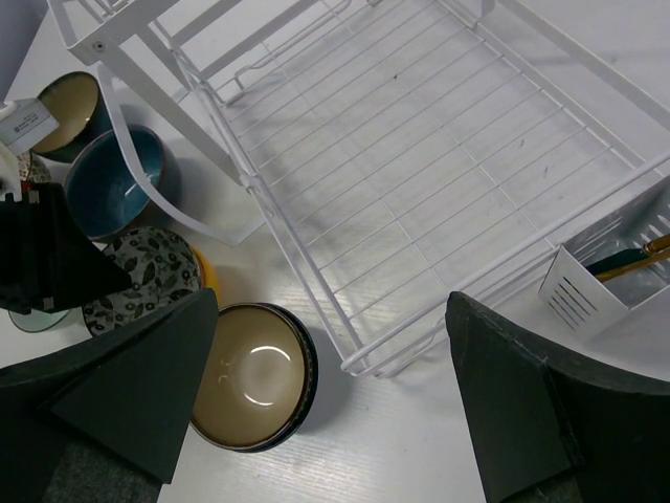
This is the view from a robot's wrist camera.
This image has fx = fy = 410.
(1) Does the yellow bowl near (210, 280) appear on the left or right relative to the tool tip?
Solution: Left
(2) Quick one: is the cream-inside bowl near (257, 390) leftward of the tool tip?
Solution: Yep
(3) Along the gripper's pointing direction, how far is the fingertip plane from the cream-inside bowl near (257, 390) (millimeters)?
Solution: 58 mm
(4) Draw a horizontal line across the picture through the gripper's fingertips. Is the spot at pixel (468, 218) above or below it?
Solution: Above
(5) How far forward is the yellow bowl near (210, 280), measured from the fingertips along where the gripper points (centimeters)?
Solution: 14.3 cm
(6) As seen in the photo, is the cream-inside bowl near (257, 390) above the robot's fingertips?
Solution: Nope
